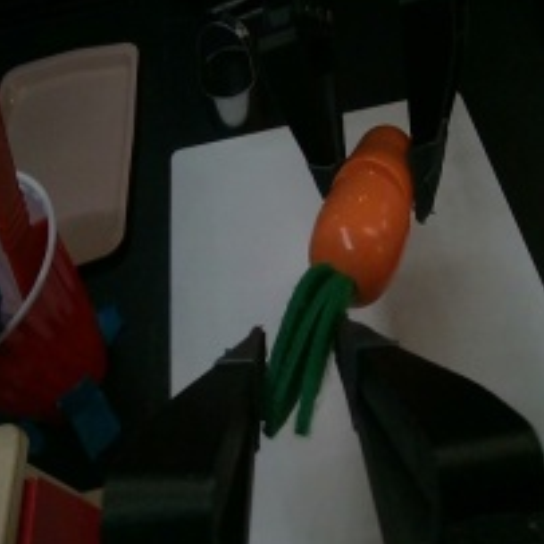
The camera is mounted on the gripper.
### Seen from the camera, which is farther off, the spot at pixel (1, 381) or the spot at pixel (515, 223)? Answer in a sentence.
Out of the spot at pixel (1, 381) and the spot at pixel (515, 223), the one further from the camera is the spot at pixel (515, 223).

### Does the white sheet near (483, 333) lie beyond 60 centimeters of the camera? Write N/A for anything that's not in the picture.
no

